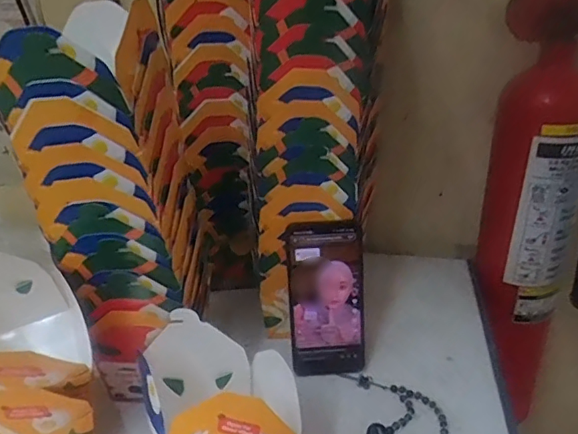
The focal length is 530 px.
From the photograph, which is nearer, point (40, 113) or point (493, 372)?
point (40, 113)

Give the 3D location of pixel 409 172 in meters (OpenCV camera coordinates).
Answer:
(0.182, -0.067, 0.800)

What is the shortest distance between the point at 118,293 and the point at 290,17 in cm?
27.9

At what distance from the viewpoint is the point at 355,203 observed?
542 millimetres

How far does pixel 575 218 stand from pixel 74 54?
60.5 cm

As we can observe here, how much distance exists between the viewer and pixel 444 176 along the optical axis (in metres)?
0.772

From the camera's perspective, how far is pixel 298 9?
17.48 inches

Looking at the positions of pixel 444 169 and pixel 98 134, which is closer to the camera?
pixel 98 134

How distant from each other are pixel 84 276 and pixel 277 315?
0.745 feet

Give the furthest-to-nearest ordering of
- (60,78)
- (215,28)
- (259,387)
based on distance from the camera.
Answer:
(215,28), (259,387), (60,78)

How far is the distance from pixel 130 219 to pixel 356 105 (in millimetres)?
227

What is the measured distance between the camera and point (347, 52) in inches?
18.22

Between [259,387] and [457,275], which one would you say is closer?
[259,387]

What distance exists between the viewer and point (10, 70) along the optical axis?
0.370 meters

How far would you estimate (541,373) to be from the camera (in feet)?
3.490

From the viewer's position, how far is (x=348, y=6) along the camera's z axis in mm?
439

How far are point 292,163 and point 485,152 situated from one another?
1.161 ft

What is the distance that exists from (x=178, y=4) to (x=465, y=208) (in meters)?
0.489

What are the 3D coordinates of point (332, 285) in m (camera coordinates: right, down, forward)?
(0.045, 0.071, 0.548)

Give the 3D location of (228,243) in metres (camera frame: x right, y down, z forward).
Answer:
(-0.077, 0.033, 0.671)

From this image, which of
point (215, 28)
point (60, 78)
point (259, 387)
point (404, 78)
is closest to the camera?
point (60, 78)

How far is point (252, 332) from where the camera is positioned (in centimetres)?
63.5

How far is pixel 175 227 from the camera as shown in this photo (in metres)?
0.454
